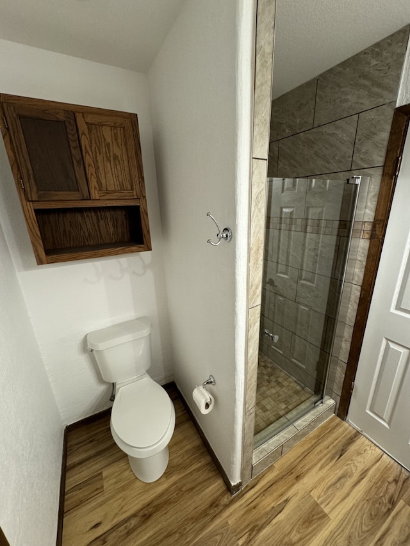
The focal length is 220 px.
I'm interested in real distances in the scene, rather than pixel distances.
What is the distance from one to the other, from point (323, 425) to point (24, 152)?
8.00ft

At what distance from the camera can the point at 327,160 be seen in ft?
4.57

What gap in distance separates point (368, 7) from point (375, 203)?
0.81 m

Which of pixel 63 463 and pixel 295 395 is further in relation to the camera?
pixel 295 395

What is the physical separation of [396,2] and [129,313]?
2.05 meters

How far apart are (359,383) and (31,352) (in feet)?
6.70

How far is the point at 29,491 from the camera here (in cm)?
89

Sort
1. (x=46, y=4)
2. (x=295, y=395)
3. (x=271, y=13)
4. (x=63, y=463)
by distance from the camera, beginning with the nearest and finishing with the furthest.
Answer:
(x=271, y=13)
(x=46, y=4)
(x=63, y=463)
(x=295, y=395)

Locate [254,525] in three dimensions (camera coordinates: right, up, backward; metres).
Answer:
(0.25, -1.29, -1.13)

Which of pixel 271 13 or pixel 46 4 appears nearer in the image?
pixel 271 13

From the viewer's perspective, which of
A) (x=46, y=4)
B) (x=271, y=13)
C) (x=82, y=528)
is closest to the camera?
(x=271, y=13)

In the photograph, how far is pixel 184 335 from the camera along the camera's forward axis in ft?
5.11

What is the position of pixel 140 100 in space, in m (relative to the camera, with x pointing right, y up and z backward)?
(-0.40, 1.07, -1.38)

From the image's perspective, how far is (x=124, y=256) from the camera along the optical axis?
1.53 m

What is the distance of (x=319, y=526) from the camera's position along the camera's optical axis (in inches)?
44.0

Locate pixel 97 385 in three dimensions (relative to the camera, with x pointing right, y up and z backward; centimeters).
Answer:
(-81, -85, -167)

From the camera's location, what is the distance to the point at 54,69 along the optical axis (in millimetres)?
1161

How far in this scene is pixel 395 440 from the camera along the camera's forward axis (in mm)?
1360

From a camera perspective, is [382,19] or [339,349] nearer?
[382,19]

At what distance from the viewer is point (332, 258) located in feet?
4.90

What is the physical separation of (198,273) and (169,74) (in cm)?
99

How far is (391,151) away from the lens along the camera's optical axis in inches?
43.8

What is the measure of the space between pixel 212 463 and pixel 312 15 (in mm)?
2397
